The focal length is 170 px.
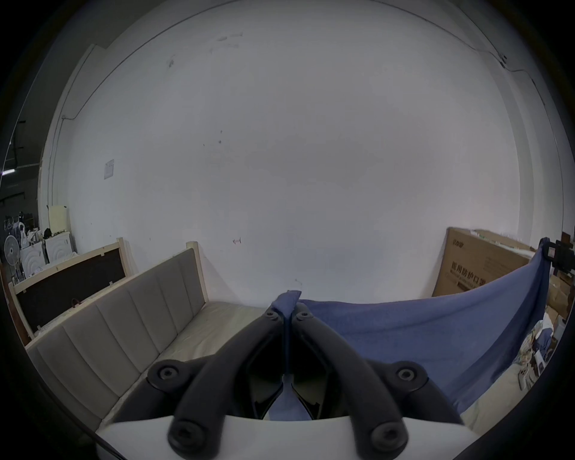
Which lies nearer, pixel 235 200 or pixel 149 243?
pixel 235 200

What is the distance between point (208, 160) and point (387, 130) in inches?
37.77

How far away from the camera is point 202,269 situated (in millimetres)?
949

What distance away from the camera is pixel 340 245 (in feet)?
2.692

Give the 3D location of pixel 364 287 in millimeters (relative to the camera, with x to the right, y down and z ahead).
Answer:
(429, 320, 851)

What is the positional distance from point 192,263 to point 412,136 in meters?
1.390

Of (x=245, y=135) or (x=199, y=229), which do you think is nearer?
(x=245, y=135)

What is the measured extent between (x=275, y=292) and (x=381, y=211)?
0.711 meters

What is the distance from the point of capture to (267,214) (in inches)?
32.87

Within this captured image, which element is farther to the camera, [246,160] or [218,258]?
[218,258]

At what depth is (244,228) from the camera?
2.832ft

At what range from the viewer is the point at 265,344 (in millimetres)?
67

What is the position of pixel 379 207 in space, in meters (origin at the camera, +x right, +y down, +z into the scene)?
(0.451, -0.116, 0.757)

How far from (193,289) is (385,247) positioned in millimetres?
1068

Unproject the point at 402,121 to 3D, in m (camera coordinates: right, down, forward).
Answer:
(0.605, -0.578, 0.641)

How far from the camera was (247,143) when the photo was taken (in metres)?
0.772

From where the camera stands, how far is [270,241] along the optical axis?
86.0 cm

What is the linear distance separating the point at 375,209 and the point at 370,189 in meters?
0.104

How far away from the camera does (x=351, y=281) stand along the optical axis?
0.853m

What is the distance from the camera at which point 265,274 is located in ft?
2.961

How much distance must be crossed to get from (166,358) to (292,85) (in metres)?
1.431
